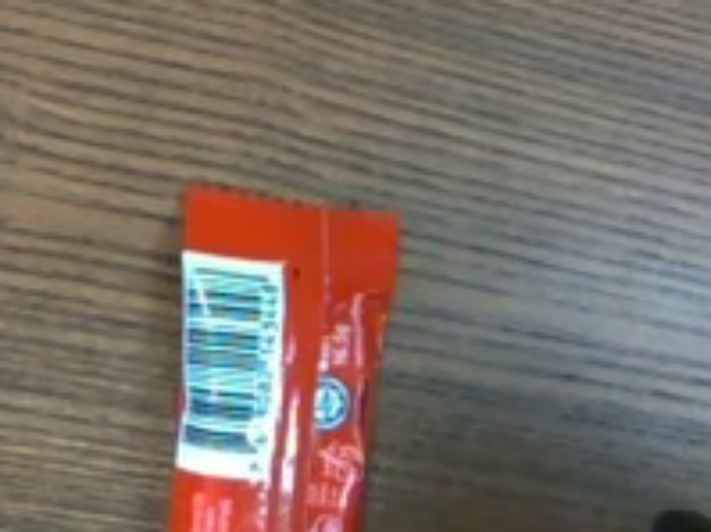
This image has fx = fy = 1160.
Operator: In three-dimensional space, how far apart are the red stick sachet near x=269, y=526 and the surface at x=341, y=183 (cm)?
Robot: ~5.4 centimeters
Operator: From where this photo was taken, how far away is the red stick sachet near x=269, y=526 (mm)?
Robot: ~180 millimeters
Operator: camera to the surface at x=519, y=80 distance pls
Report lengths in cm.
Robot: ~20.1 centimeters
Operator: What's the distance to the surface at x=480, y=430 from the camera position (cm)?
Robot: ~20.2 centimeters
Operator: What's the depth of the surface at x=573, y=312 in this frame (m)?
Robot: ~0.208 meters
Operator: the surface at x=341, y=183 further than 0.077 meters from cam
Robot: yep
